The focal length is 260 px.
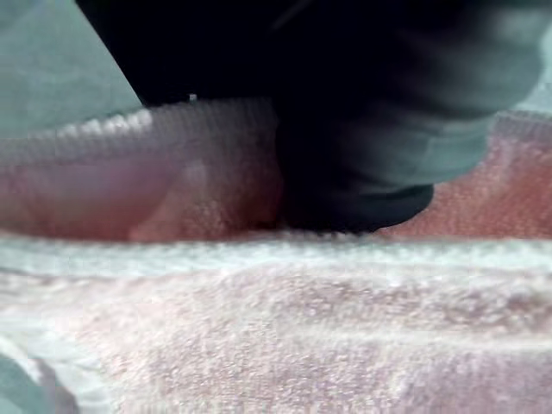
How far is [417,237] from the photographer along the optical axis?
0.076m

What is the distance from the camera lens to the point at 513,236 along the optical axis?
0.247ft

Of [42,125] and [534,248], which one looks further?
[42,125]

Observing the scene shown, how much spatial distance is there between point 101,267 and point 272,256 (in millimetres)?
46

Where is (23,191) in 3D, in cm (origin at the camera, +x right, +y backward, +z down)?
(-7.3, -7.3, -0.7)

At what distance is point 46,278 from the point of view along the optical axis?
2.68 inches

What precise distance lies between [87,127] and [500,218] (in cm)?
12.1

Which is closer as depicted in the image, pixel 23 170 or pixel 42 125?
pixel 23 170

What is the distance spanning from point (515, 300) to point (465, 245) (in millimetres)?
19

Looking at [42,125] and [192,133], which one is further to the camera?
[42,125]

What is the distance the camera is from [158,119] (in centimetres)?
7.5

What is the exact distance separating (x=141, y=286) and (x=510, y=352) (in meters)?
0.100

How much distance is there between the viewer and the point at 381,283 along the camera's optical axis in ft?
0.234

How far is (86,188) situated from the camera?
75mm

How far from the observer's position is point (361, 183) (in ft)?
0.210

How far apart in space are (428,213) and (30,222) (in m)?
0.114

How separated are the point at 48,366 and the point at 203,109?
0.271 feet

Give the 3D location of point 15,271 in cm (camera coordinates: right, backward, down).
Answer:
(-6.9, -6.7, 1.5)

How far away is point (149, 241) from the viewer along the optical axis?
3.03 inches

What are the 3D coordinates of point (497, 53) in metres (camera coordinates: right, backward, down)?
(0.036, -0.044, -0.027)

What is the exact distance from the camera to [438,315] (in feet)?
0.231
